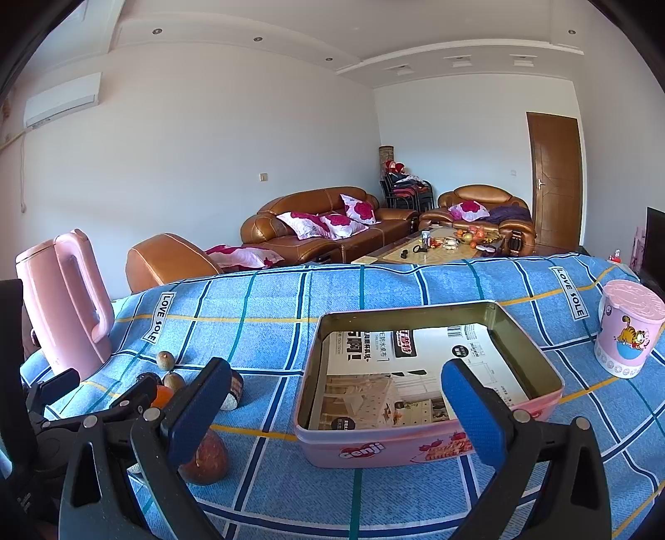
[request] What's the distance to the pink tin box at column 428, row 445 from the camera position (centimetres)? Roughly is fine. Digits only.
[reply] 13
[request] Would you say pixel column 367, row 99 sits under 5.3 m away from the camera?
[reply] Yes.
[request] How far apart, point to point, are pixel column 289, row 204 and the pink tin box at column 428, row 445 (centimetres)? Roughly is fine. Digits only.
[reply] 268
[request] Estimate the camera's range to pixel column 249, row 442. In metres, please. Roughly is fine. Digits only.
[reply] 0.17
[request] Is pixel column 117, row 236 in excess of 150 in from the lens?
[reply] No.
